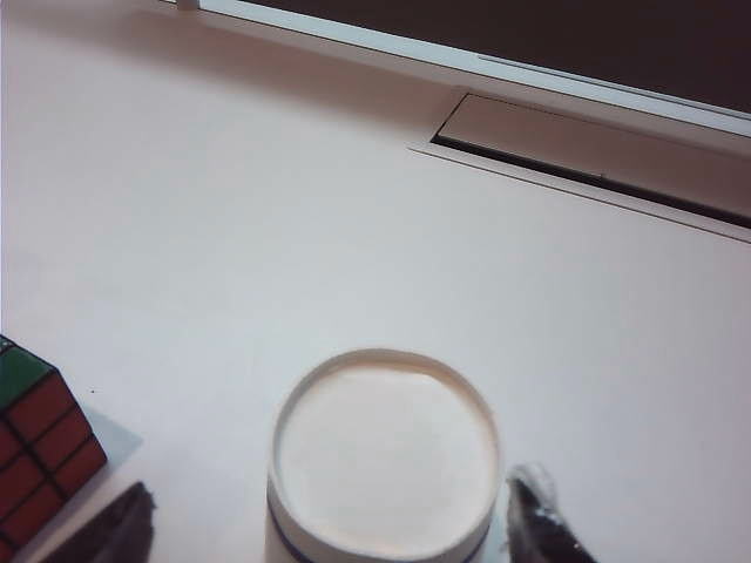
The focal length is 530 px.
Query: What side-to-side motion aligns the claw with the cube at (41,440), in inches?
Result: Left 3.9 inches.
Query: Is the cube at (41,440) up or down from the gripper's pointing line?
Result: Down.
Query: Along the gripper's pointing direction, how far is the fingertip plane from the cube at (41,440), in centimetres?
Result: 5.2 centimetres.
